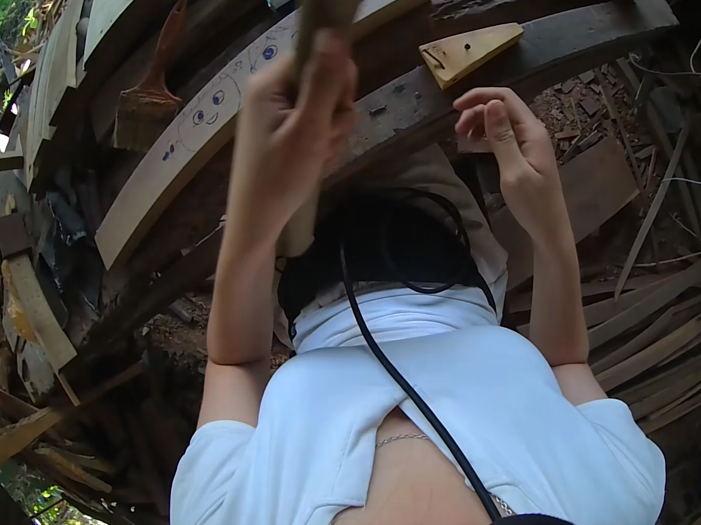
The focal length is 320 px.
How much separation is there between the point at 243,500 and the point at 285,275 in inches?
10.80

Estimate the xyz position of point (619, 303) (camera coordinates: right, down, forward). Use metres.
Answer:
(0.954, 0.155, 0.814)

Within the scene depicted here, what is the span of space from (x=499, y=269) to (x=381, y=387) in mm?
280

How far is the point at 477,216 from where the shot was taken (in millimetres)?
396

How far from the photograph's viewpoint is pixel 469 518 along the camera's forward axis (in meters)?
0.118

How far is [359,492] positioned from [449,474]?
0.054 meters

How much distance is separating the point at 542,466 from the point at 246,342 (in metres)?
0.243

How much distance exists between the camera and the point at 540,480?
0.123 metres

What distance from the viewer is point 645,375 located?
0.858 m

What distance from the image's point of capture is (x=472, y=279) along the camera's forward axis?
14.15 inches

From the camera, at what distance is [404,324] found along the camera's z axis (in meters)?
0.311

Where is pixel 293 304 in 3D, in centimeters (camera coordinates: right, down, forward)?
(-7.4, 5.4, 39.8)

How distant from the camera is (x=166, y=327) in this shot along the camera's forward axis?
1204 millimetres

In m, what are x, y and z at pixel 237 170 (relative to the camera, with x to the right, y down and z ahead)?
(-0.062, -0.049, 0.159)

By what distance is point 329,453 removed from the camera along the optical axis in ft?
0.526

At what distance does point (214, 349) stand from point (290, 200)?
18.6 centimetres

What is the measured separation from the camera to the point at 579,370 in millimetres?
254
